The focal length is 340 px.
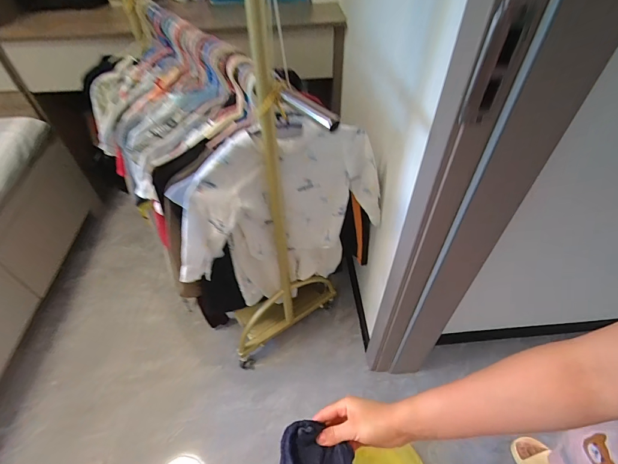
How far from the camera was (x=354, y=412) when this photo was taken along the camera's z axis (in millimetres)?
434

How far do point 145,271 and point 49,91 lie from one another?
0.68 meters

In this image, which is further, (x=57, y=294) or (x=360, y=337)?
(x=57, y=294)

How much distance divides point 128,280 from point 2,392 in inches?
18.09

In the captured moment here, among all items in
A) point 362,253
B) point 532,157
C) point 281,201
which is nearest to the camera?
point 532,157

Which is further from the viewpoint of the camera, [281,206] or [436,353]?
[436,353]

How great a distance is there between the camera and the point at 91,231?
138.8 cm

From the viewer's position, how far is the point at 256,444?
92.6 centimetres

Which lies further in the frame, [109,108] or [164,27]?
[109,108]

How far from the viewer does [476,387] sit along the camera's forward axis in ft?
1.25

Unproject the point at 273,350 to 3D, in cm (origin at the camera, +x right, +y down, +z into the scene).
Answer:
(-11.8, 39.2, 111.2)

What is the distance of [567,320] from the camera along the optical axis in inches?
41.00

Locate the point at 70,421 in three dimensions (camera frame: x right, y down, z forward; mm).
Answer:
(-681, 539, 958)

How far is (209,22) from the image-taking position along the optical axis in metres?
1.10

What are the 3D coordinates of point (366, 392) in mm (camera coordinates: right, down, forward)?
(173, 486, 1017)

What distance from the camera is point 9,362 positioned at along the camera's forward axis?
1.04 metres

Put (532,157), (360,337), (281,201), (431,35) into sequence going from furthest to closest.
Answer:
(360,337) → (281,201) → (431,35) → (532,157)

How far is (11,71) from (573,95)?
1.44 metres

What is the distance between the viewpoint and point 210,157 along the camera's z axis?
2.074 feet

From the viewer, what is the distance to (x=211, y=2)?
1145 mm

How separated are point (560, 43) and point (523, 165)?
0.17 meters

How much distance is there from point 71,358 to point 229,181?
0.85 m

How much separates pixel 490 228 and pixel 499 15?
13.76 inches
